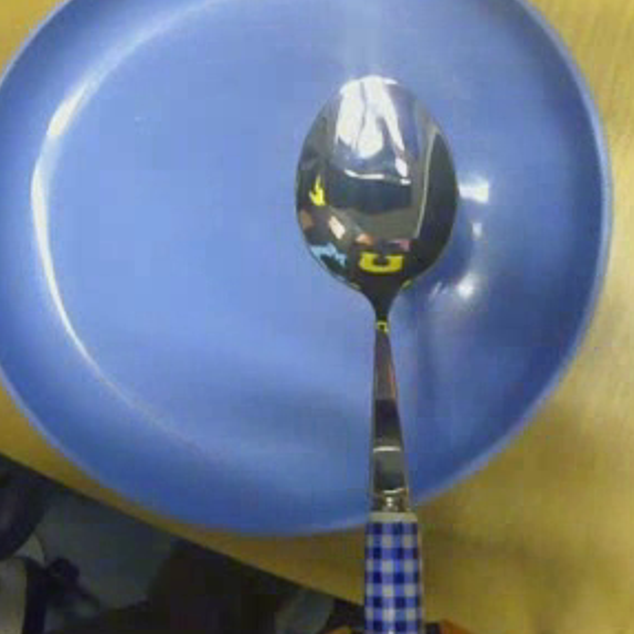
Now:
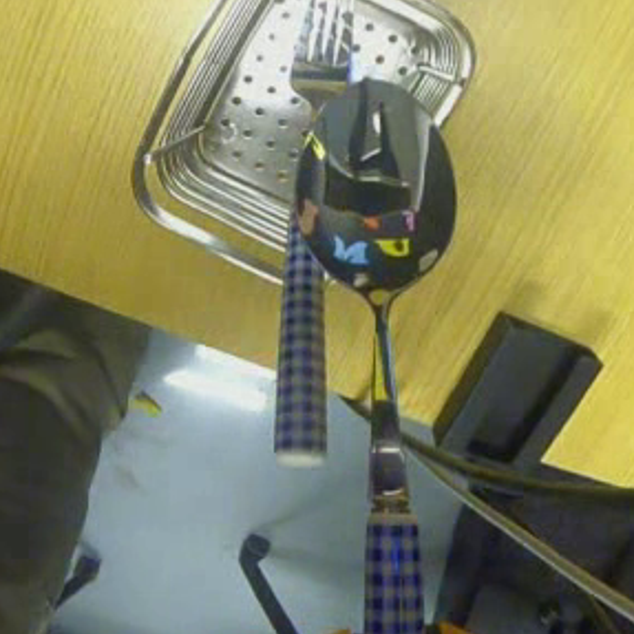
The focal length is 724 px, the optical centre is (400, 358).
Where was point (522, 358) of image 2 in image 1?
out of view
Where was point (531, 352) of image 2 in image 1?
out of view
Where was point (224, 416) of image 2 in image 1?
out of view
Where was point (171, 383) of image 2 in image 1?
out of view
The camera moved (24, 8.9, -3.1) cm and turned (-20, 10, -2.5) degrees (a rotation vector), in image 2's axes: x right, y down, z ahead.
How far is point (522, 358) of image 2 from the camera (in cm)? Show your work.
Match in image 1: out of view, so can't triangulate
Estimated depth ~ 33.7 cm
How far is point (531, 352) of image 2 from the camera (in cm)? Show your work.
Match in image 1: out of view, so can't triangulate
Estimated depth ~ 33.6 cm
